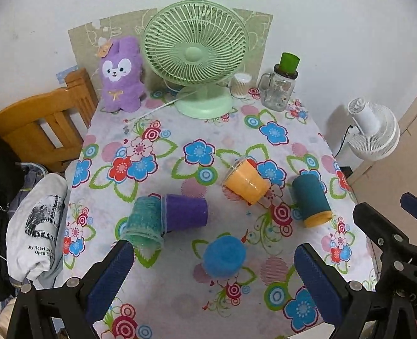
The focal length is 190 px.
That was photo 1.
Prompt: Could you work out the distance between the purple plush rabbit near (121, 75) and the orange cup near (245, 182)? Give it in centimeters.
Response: 43.0 cm

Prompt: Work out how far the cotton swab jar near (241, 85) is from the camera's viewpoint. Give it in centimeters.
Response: 55.1 cm

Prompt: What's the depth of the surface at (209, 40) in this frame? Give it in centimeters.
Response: 30.0 cm

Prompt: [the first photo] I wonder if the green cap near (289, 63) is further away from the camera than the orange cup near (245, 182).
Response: yes

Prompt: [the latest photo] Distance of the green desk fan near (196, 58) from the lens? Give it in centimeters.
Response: 33.2 cm

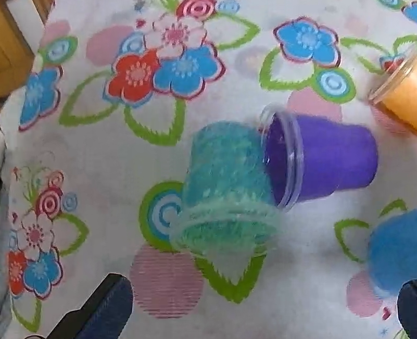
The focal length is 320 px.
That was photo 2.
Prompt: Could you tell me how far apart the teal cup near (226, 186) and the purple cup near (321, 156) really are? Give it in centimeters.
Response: 6.6 cm

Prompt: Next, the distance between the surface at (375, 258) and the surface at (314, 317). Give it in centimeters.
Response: 6.5 cm

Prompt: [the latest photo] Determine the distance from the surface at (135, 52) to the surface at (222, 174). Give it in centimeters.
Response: 20.7 cm

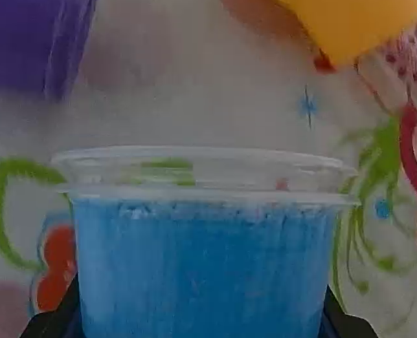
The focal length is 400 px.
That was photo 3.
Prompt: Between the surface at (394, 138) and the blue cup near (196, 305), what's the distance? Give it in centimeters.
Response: 13.3 cm

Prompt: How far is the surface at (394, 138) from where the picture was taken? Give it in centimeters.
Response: 16.7 cm

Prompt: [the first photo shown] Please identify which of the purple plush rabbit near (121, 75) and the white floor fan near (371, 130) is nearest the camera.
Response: the purple plush rabbit

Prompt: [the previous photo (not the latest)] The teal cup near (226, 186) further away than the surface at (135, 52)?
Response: no

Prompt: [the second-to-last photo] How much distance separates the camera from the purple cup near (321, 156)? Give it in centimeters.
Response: 19.8 cm

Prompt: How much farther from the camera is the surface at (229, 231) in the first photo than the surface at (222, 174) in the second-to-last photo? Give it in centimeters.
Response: 16.0 cm

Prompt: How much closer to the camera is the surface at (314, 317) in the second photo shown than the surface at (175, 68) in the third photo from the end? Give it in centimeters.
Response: 15.0 cm

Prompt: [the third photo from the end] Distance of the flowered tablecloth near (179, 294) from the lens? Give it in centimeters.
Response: 28.4 cm

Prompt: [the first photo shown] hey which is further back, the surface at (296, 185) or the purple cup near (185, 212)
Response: the surface at (296, 185)

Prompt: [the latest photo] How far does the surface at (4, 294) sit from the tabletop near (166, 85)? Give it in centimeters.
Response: 10.0 cm

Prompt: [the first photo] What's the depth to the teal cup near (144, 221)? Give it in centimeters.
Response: 29.4 cm

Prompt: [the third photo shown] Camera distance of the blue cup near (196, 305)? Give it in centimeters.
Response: 7.6 cm

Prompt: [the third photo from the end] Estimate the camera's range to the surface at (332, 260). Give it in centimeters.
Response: 32.1 cm

